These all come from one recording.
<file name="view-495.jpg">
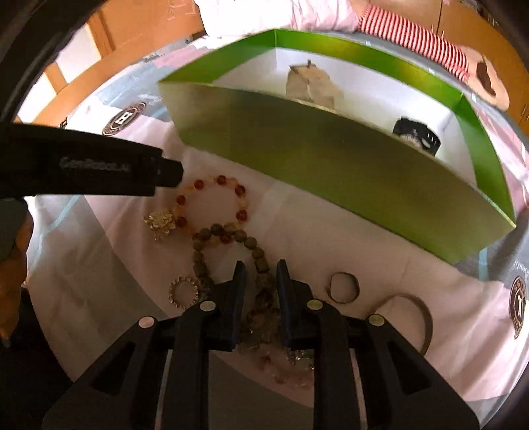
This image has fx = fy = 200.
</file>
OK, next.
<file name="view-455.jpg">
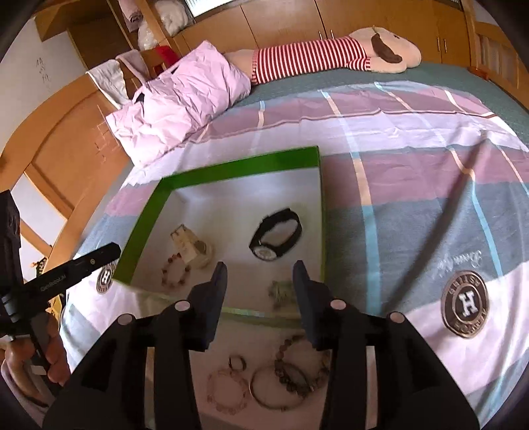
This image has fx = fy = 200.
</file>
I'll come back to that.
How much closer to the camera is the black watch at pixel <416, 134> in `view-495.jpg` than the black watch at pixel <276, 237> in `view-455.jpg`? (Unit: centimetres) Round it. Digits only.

14

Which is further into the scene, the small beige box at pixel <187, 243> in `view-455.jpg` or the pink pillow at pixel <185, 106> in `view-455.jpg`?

pink pillow

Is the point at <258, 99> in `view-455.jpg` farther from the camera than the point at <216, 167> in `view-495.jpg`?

yes

